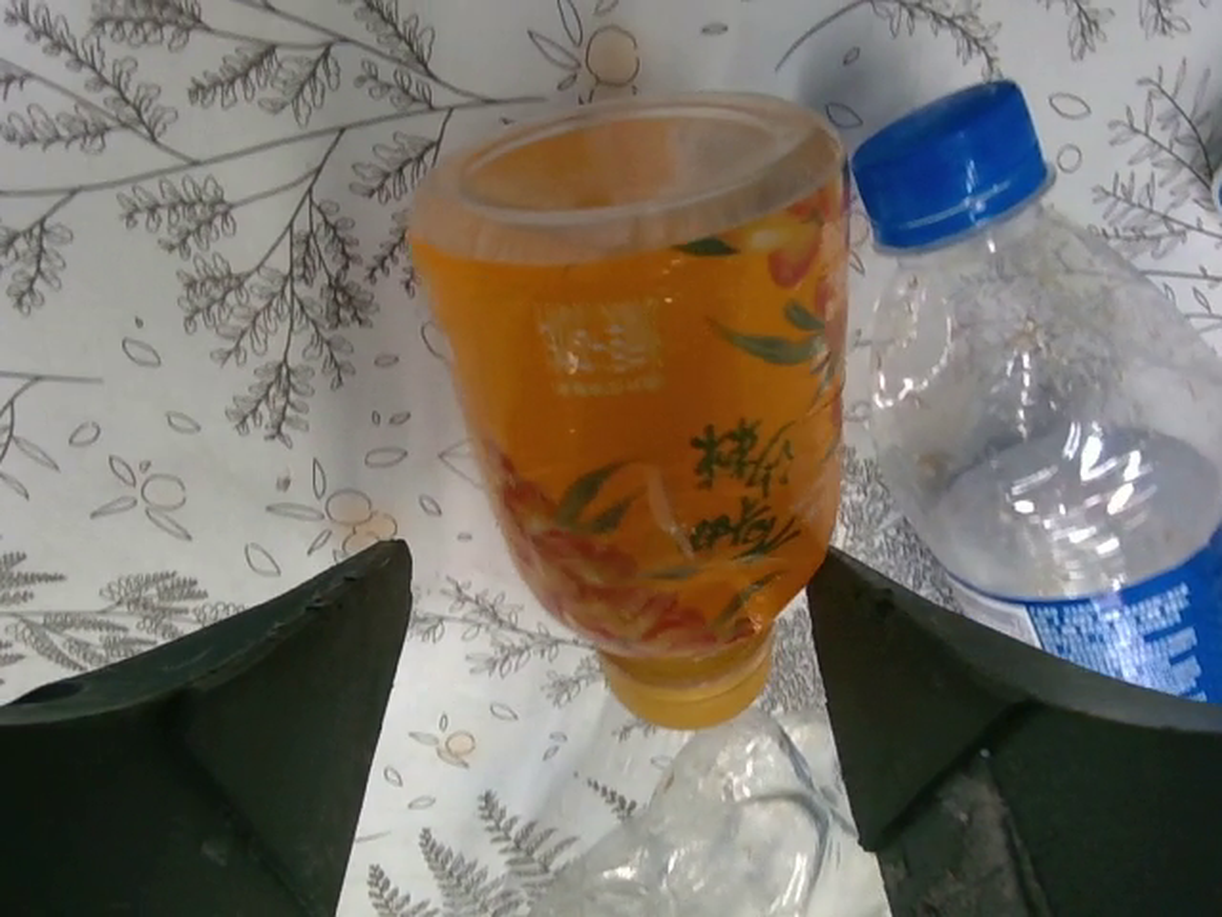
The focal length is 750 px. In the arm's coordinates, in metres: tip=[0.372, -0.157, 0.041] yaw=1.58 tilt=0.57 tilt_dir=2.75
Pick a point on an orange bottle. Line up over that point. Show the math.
Orange bottle: pixel (650, 423)
Going straight down, the gripper lands at: (604, 562)
Gap right in the image ≈ -0.005 m (as if seen from straight overhead; perspective puts the point's pixel right of the landing spot)
Gap up in the image ≈ 0.042 m
Image right, in the arm's axes = (cos(yaw), sin(yaw)) = (cos(1.58), sin(1.58)) = (-0.009, 1.000)
Image up, in the arm's axes = (-sin(yaw), cos(yaw)) = (-1.000, -0.009)
Move = gap right · image right + gap up · image up = -0.005 · (-0.009, 1.000) + 0.042 · (-1.000, -0.009) = (-0.042, -0.005) m
Target = tip + move = (0.372, -0.157) + (-0.042, -0.005) = (0.330, -0.162) m
Distance to move = √((-0.042)² + (-0.005)²) = 0.042 m
Lined up before moving (within 0.02 m)? 0.042 ≥ 0.02, so no
